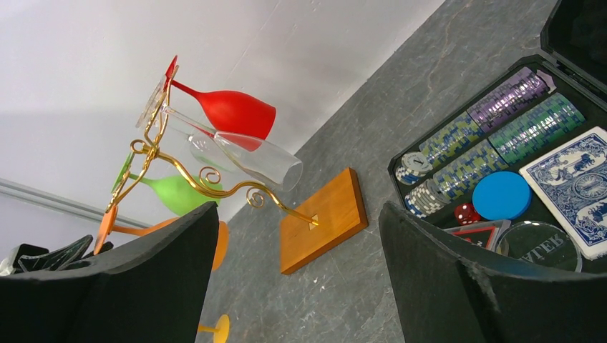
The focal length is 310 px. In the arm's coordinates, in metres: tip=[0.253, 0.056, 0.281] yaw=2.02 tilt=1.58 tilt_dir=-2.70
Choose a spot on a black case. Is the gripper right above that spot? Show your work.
Black case: pixel (578, 74)
Going straight down, the gripper lands at: (535, 310)
Offset right in the image: about 0.133 m
Offset up in the image: about 0.165 m
Image right, in the arm's axes = (cos(yaw), sin(yaw)) = (cos(2.02), sin(2.02)) = (-0.434, 0.901)
Image up, in the arm's axes = (-sin(yaw), cos(yaw)) = (-0.901, -0.434)
Move = offset right * image right + offset up * image up = 0.133 * (-0.434, 0.901) + 0.165 * (-0.901, -0.434) = (-0.206, 0.048) m
Target = tip + move = (0.253, 0.056) + (-0.206, 0.048) = (0.047, 0.104) m
Length of the move = sqrt((-0.206)^2 + 0.048^2) = 0.212 m
Lined up (within 0.02 m)? 0.212 >= 0.02, so no
